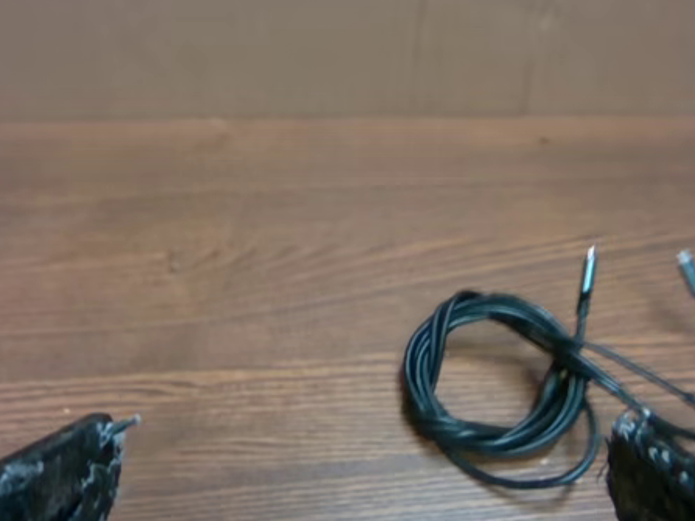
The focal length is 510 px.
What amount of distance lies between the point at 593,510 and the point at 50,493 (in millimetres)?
265

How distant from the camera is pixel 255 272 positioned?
395 millimetres

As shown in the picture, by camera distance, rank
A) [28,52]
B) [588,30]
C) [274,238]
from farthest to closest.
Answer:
[588,30], [28,52], [274,238]

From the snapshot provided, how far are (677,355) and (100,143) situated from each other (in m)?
0.570

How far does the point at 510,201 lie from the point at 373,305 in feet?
0.650

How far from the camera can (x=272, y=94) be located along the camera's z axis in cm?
59.8

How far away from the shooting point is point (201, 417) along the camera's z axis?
0.297m

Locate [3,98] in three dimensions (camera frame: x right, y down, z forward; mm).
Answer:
(-378, -178, 574)

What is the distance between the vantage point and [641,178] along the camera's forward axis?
0.519 meters

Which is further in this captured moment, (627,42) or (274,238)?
(627,42)

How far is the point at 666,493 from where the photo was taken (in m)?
0.074

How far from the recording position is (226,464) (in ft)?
0.901

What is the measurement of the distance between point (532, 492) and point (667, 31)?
59.7 centimetres

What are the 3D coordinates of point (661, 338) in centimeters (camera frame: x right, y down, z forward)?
(22.3, 5.5, 34.6)

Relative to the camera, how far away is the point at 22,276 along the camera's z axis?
38.9 cm

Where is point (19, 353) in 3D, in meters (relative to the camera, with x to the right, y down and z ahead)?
(-0.211, 0.060, 0.333)

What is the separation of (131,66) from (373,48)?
0.268 metres

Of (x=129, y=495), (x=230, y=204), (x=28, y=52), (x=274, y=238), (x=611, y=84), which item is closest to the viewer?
(x=129, y=495)

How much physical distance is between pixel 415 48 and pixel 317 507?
0.500m

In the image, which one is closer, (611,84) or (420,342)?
(420,342)

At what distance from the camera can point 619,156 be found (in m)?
0.555

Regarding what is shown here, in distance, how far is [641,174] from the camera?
1.722 ft

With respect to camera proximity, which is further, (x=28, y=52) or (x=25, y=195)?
(x=28, y=52)
